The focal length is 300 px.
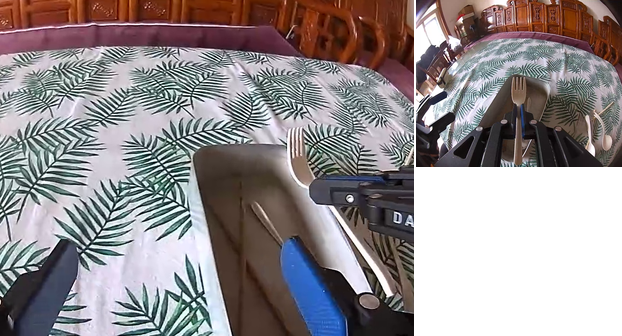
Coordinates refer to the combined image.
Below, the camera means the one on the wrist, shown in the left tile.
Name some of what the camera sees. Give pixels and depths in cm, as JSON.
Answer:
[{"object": "brown chopstick", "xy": [242, 255], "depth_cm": 27.3}, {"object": "metal spoon", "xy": [266, 221], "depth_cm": 30.5}]

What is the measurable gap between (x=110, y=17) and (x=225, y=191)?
1.101 metres

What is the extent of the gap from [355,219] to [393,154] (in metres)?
0.206

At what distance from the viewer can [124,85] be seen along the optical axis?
1.557ft

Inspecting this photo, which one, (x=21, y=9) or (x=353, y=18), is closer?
(x=353, y=18)

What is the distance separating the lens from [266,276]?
25.9 cm

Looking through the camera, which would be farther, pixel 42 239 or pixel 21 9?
pixel 21 9

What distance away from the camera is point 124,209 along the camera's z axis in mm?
292

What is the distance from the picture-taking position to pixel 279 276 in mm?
261

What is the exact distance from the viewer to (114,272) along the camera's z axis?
0.240 m

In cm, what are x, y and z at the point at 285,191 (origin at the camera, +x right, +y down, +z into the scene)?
(9.0, 2.7, 33.5)

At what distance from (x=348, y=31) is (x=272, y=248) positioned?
35.19 inches

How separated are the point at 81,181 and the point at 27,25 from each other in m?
1.144

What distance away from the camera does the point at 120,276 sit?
0.779ft

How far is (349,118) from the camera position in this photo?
511 mm

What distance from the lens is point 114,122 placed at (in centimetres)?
39.4

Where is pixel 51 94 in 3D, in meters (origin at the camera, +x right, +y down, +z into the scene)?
(-0.251, -0.120, 0.429)

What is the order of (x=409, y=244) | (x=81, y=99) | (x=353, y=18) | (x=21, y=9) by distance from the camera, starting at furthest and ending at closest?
(x=21, y=9)
(x=353, y=18)
(x=81, y=99)
(x=409, y=244)
